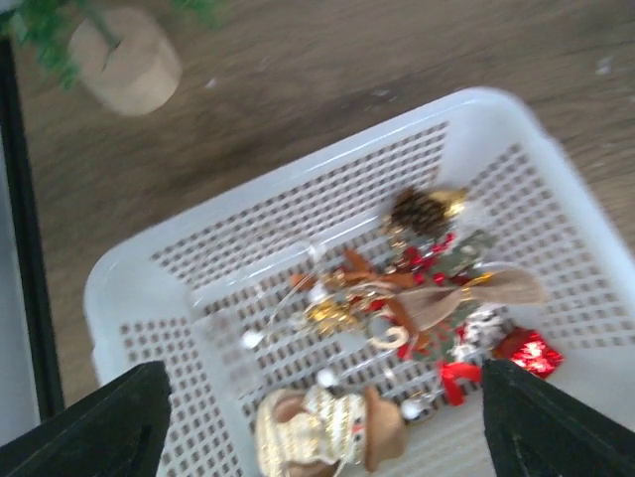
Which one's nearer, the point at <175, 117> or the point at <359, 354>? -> The point at <359, 354>.
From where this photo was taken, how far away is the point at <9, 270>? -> About 42.7 centimetres.
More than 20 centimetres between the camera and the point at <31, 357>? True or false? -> True.
